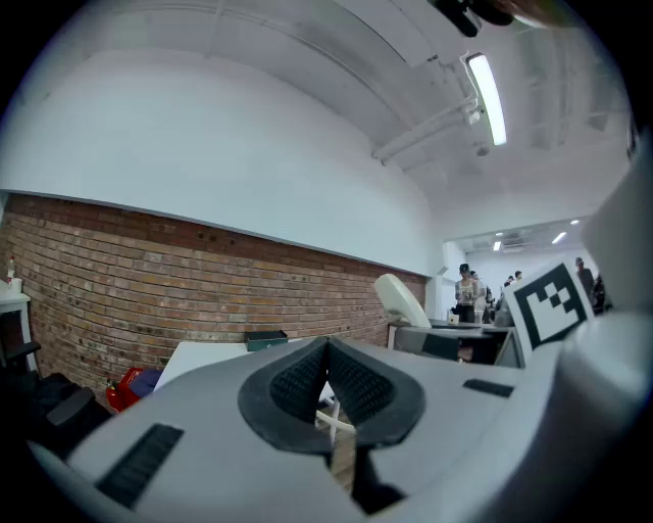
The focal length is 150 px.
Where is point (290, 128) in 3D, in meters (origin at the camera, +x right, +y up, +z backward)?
(-0.310, 1.132, -1.056)

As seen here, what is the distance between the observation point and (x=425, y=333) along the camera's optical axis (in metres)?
0.12

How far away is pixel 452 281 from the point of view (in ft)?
10.86

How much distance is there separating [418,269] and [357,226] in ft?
4.72

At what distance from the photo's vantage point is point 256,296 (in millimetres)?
949

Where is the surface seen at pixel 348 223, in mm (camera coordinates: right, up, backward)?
(189, 334, -1323)

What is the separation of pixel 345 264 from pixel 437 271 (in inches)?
87.28

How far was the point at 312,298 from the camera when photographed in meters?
1.20

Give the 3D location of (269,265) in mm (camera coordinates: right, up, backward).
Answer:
(-391, -27, -1025)

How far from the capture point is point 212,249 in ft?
2.68

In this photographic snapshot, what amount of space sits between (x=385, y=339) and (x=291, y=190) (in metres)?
1.90

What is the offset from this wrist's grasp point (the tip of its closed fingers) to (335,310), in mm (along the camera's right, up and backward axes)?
(65, -376, -1209)

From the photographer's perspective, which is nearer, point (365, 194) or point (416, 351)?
point (416, 351)

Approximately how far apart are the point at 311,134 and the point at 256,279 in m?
1.35

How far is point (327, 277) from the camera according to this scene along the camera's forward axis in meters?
1.30

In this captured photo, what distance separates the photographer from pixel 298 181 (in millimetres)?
1062

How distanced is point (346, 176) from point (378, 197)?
19.87 inches

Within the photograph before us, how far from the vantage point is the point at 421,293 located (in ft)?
8.21

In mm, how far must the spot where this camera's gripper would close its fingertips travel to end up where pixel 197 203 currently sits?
974

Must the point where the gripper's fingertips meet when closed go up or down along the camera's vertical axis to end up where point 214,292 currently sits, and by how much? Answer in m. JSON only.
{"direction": "down", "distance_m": 0.135}

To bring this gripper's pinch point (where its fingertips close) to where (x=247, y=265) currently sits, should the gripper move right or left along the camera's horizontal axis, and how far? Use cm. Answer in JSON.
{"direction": "left", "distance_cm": 52.1}

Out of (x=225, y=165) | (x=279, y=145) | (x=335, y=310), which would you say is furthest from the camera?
(x=335, y=310)

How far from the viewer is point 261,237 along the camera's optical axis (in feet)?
3.04

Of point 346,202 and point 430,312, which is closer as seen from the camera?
point 346,202

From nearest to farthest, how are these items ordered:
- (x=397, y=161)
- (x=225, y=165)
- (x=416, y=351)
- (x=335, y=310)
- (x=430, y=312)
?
(x=416, y=351)
(x=225, y=165)
(x=335, y=310)
(x=397, y=161)
(x=430, y=312)

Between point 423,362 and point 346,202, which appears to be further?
point 346,202

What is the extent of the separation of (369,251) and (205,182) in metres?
1.39
